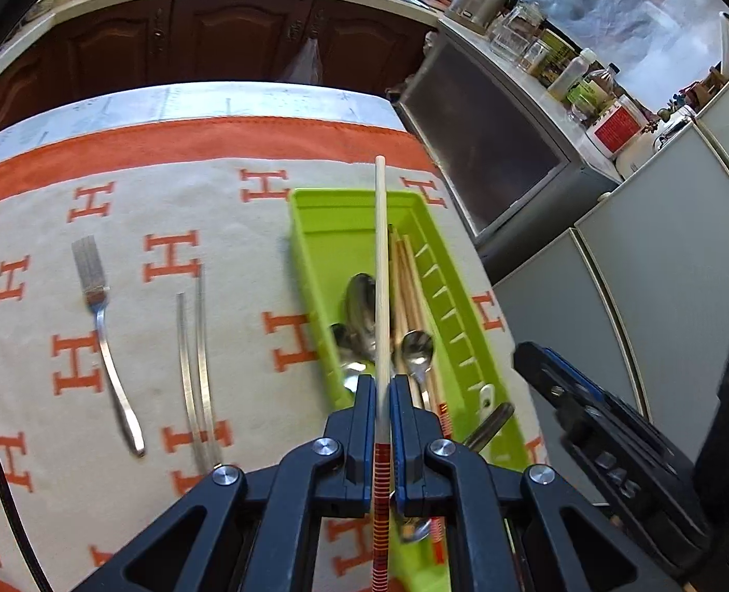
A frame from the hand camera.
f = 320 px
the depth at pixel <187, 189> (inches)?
9.5
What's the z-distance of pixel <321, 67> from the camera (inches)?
29.2
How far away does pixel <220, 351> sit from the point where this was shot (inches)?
7.8
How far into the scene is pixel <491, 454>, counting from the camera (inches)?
8.3
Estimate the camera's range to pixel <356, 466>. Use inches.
2.8
